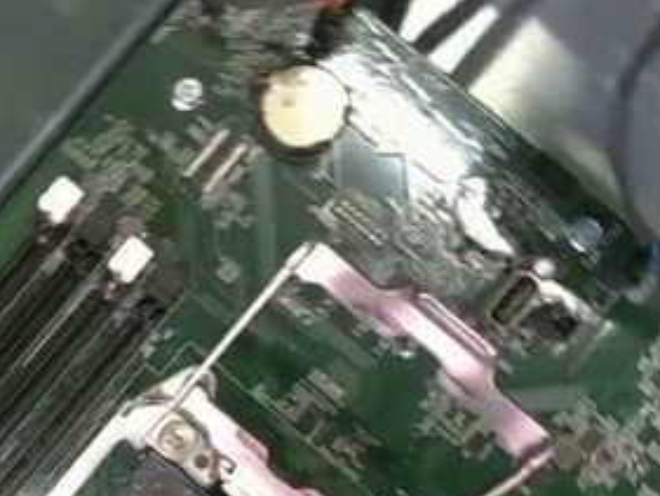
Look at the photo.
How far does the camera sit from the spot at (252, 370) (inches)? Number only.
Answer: 8.8
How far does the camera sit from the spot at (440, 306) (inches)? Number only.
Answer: 9.1
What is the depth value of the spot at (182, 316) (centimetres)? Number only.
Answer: 22.2
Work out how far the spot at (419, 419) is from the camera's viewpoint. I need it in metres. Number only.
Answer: 0.228
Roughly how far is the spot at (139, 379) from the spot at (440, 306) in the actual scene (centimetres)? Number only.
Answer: 7.4
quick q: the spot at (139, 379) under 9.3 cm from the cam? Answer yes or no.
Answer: no
